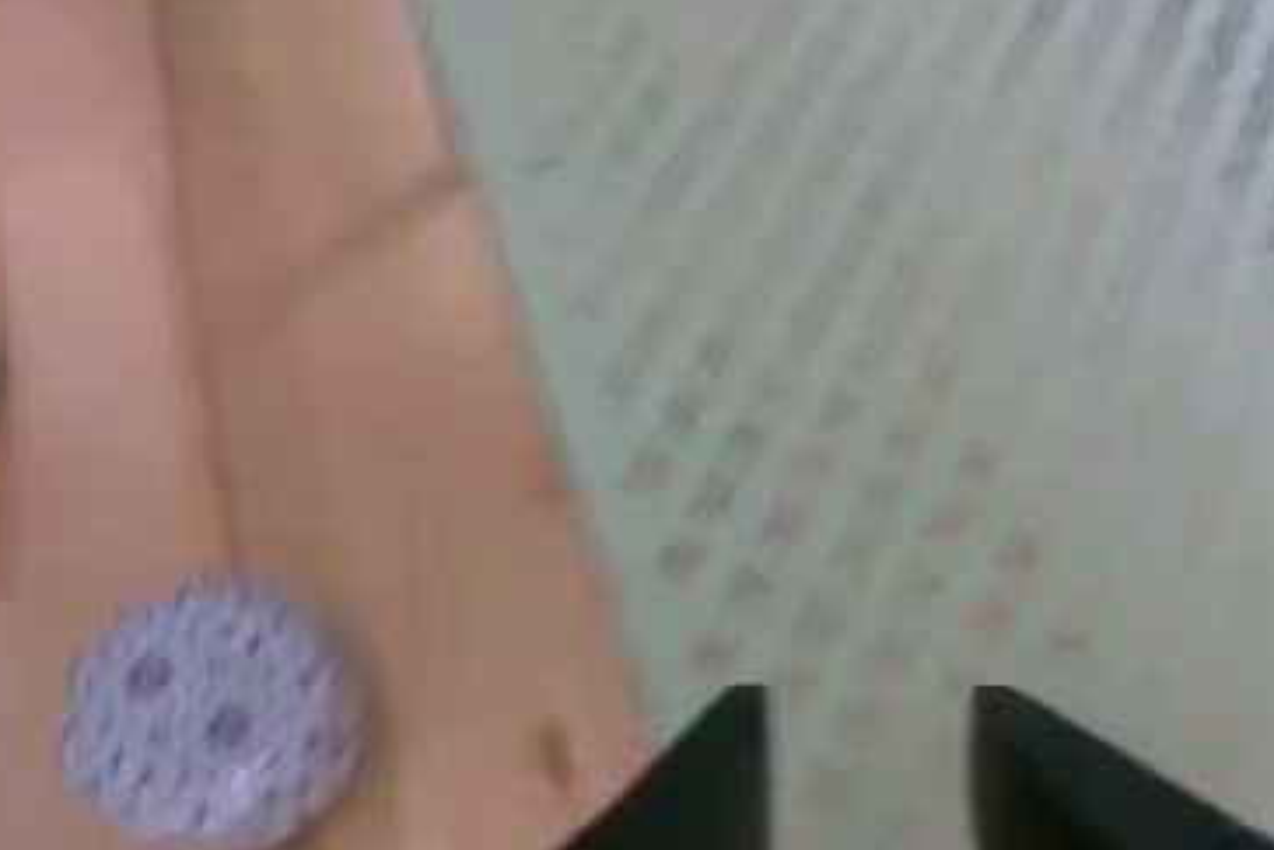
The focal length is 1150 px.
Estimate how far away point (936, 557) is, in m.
0.175
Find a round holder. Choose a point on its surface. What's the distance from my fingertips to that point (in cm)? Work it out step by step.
Where the fingertips would meet: at (898, 748), depth ~ 10.9 cm
Round holder: at (211, 732), depth ~ 25.5 cm
Ahead = object depth - fingertip depth = 25.5 - 10.9 = 14.6 cm
Right of the fingertips ~ -14.0 cm
Down from the fingertips ~ 2.2 cm
Total distance = sqrt(ahead**2 + right**2 + down**2) = sqrt(14.6**2 + (-14.0)**2 + 2.2**2) = 20.3 cm
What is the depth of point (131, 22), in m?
0.393
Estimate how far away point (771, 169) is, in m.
0.205
